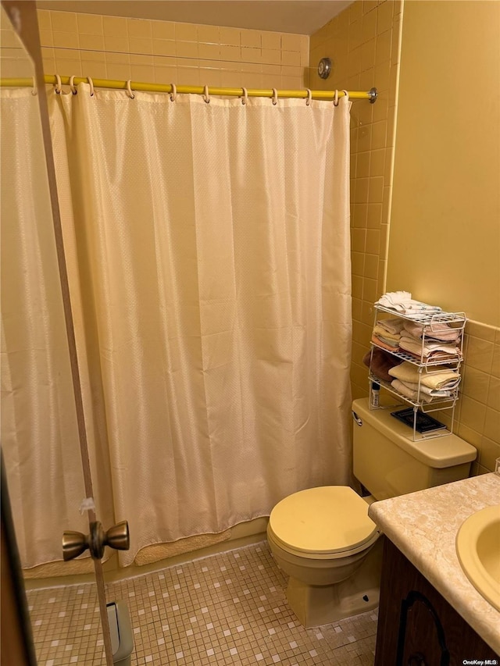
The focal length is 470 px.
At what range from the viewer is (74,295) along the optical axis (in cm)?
175

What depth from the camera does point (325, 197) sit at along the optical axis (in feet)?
6.43

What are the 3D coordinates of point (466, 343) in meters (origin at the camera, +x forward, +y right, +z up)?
(1.55, 0.71, -0.03)

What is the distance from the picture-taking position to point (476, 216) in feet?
4.86

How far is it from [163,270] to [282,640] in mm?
1455

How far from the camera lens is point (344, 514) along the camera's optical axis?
5.76 feet

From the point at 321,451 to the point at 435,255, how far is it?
105 cm

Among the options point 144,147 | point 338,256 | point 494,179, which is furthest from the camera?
point 338,256

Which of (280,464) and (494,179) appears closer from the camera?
(494,179)

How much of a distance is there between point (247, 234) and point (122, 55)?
1018 millimetres

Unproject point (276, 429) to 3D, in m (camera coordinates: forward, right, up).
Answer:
(2.10, 0.12, -0.43)

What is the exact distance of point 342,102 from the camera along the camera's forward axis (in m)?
1.85

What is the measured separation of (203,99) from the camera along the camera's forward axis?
170cm

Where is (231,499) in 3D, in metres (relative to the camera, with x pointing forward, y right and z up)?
(2.14, -0.08, -0.76)

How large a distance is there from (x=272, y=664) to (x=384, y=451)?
85cm

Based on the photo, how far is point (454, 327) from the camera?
1579mm

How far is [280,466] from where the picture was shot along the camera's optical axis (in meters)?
2.14

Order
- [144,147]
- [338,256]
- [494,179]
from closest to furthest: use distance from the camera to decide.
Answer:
[494,179]
[144,147]
[338,256]

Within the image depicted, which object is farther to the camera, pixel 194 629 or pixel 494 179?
pixel 194 629

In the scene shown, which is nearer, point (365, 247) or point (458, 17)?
point (458, 17)

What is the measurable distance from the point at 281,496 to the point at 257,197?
4.37ft

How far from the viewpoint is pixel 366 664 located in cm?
166

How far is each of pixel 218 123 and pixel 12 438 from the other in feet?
4.17
